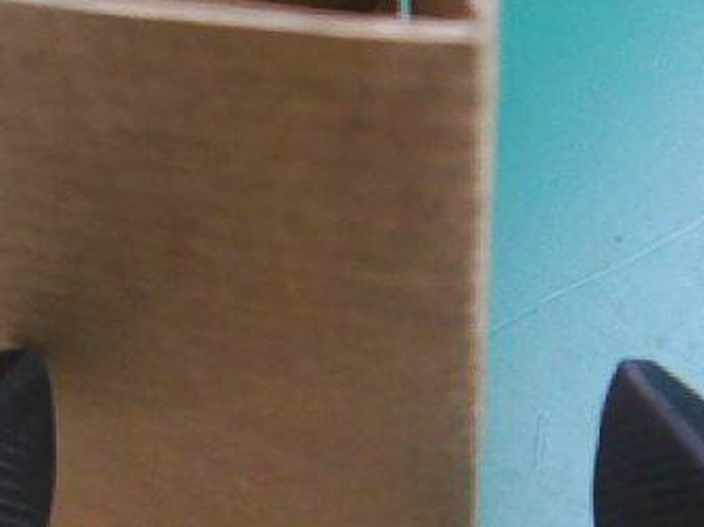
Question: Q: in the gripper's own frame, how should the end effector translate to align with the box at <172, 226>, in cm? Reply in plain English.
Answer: Pointing the fingers straight at the box at <172, 226> calls for a shift of 1 cm left and 3 cm up.

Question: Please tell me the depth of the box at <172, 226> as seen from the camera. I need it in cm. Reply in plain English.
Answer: The scene depth at the box at <172, 226> is 10 cm.

